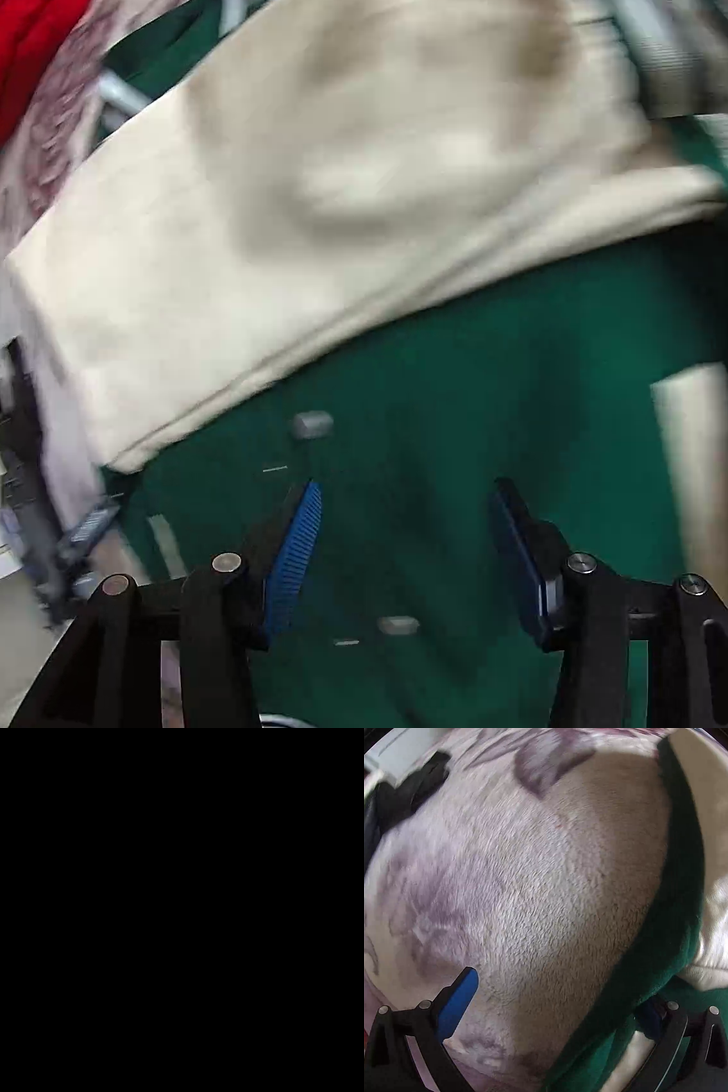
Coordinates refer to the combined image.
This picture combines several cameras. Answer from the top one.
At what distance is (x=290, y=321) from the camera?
0.193 m

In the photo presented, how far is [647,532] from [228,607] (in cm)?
18.6

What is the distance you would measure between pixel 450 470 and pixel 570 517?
2.51 inches

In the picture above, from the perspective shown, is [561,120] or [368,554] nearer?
[561,120]

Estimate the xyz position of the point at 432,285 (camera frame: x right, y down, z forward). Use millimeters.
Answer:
(30, -34, 166)

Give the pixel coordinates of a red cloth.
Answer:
(1, 33)

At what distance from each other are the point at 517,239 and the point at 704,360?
103mm

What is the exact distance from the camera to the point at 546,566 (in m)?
0.069

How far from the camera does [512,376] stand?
6.37 inches

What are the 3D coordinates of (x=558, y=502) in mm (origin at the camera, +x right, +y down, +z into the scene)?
(89, 64, 157)

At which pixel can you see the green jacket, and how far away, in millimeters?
(469,398), 170 millimeters

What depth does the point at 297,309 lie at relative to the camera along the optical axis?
191 millimetres

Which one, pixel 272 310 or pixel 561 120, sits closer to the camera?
pixel 561 120

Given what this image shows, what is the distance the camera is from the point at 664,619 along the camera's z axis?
5.0 centimetres

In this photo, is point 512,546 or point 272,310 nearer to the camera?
point 512,546

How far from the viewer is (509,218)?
145 millimetres

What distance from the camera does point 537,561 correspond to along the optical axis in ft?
0.232

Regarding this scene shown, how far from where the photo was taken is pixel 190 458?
240 millimetres

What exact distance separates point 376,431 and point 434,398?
0.109ft
